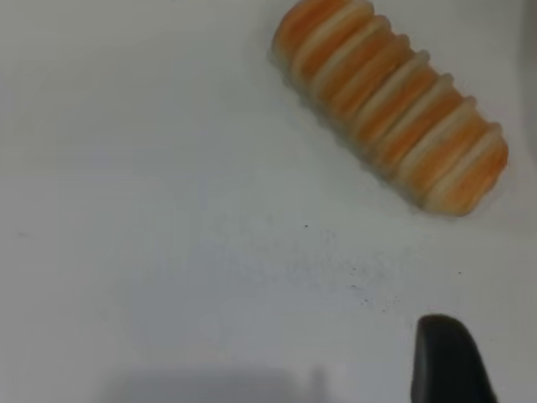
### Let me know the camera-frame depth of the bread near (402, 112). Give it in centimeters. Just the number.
34.8

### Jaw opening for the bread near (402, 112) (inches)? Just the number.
2.2

